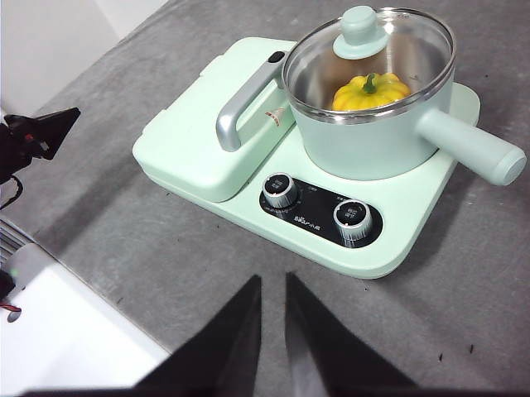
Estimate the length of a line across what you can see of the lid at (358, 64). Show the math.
Physical size ≈ 15.3 cm
Edge pixels: (285, 83), (454, 41)
Apparent size = √((454 - 285)² + (83 - 41)²) = 174 px
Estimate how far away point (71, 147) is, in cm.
68.2
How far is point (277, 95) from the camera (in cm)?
43.4
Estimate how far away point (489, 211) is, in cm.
37.7
